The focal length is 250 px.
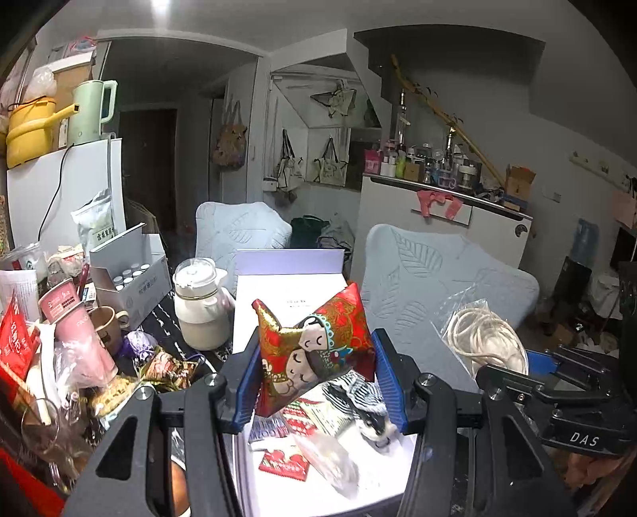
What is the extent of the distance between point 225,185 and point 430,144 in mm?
1892

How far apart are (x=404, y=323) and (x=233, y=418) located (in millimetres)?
549

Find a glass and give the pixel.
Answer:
(43, 429)

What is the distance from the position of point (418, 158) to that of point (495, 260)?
128.8cm

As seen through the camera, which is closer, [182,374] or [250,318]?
[182,374]

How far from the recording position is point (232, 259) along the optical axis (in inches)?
26.11

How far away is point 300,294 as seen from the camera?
46.5cm

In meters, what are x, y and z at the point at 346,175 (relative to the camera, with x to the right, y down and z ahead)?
(0.324, -1.030, 2.554)

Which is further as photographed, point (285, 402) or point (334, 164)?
point (334, 164)

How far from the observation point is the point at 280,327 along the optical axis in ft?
0.313

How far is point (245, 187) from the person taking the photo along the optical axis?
1925 millimetres

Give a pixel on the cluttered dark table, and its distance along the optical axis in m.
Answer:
(167, 318), 0.478 m

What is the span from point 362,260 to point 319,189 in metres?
0.895

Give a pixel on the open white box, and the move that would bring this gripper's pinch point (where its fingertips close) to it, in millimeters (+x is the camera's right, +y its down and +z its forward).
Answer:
(286, 278), offset (-63, -15, 371)

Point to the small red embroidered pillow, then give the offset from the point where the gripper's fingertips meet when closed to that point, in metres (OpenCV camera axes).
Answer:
(314,342), offset (-0.001, -0.006, -0.037)

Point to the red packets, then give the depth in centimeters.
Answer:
[284, 463], 23.1 centimeters

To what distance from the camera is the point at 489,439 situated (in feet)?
0.147

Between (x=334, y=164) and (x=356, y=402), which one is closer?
(x=356, y=402)

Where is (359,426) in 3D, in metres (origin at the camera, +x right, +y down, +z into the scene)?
(0.053, 0.201, 0.261)

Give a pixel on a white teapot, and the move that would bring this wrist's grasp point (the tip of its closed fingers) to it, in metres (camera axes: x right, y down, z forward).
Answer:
[201,310], offset (-0.190, 0.033, 0.234)

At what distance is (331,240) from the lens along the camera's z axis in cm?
209.8

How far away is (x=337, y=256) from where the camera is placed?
1.725 ft

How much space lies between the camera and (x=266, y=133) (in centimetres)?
171.5
